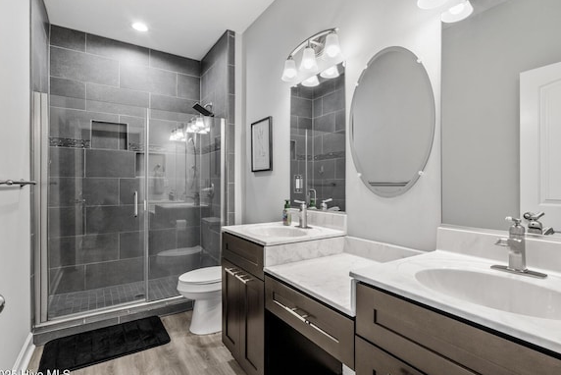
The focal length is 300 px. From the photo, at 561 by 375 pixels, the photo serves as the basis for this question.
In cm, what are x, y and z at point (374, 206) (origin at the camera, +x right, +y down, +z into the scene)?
(51, 10, 162)

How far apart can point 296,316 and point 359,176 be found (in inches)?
33.0

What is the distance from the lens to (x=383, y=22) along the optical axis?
1554mm

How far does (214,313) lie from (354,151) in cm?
171

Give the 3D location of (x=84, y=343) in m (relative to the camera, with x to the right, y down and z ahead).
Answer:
(-1.43, 1.14, 2.30)

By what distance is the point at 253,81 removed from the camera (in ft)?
9.45

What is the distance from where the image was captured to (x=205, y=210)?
3298mm

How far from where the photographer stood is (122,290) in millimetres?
3057

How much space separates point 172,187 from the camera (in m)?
3.18

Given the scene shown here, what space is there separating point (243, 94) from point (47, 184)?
1.84 meters

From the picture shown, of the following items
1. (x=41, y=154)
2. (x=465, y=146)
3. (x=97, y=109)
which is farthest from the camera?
(x=97, y=109)

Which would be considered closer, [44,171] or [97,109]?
[44,171]

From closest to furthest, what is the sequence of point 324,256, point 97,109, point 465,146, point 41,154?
point 465,146 → point 324,256 → point 41,154 → point 97,109

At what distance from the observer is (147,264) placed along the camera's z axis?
120 inches

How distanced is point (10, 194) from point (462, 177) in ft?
7.44

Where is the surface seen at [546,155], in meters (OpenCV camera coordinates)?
(0.90, -0.11, 0.97)

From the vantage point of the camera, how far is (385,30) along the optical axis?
1.55m

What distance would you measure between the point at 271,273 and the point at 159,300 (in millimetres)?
1854

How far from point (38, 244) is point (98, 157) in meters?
0.96

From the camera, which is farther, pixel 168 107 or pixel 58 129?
pixel 168 107

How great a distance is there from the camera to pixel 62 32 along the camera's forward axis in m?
3.05

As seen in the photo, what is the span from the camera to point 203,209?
3.31 meters
